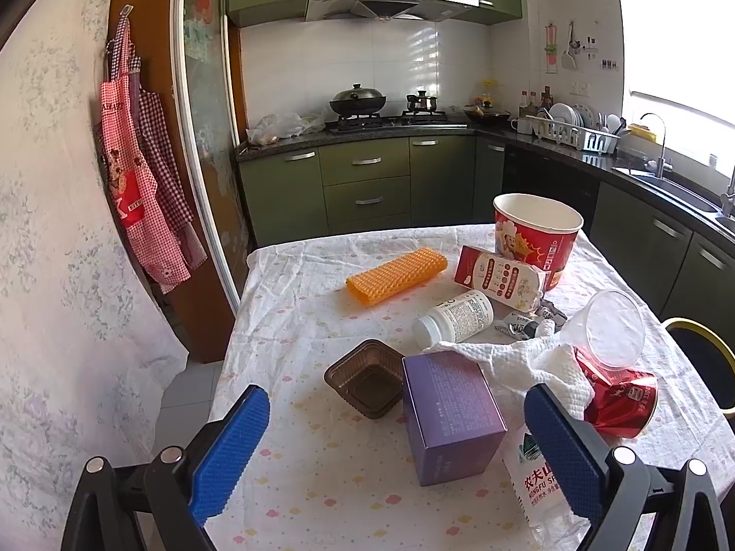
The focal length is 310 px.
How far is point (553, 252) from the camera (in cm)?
36.2
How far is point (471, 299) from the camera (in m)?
0.33
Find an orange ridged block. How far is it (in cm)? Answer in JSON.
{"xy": [373, 286], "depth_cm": 39.4}
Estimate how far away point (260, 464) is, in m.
0.23
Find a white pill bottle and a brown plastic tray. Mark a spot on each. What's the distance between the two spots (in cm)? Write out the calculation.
White pill bottle: at (464, 315), depth ≈ 31.8 cm
Brown plastic tray: at (368, 377), depth ≈ 31.0 cm
Gap across the image ≈ 11.7 cm
Depth gap = 31.8 - 31.0 = 0.8 cm
Straight-line distance = √(gap across the image² + depth gap²) = √(11.7² + 0.8²) = 11.7 cm
